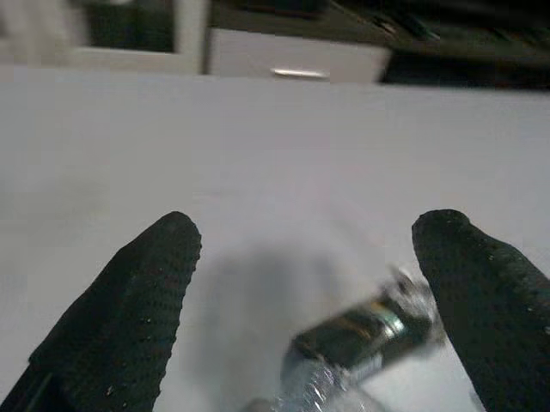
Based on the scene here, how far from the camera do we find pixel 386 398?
217 millimetres

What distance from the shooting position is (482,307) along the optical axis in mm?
72

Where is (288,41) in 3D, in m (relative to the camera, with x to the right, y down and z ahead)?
(0.027, -0.438, 0.914)

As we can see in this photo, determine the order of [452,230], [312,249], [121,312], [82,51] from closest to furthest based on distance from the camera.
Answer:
[121,312], [452,230], [312,249], [82,51]

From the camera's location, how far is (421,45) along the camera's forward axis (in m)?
1.02

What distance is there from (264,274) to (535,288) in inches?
8.06

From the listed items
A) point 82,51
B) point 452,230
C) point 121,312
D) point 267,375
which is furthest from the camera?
point 82,51

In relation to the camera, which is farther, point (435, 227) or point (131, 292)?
point (435, 227)

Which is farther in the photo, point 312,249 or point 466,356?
point 312,249

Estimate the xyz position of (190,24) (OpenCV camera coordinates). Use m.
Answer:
(-0.216, -0.453, 0.853)

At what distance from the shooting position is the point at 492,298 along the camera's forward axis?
0.227 feet

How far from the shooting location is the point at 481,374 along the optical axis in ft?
0.24

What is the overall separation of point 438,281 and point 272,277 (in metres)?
0.17

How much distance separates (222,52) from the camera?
35.55 inches

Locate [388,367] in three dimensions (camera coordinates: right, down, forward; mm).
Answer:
(73, 106, 230)

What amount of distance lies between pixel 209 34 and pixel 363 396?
0.90 metres

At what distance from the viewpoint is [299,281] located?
260 millimetres

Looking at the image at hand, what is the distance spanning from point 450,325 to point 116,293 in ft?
0.25

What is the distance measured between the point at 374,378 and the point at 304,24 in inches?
35.82

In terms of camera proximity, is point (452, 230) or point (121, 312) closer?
point (121, 312)

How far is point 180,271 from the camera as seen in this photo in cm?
8.8

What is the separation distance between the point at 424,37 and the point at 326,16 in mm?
306

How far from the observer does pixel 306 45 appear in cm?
92.9
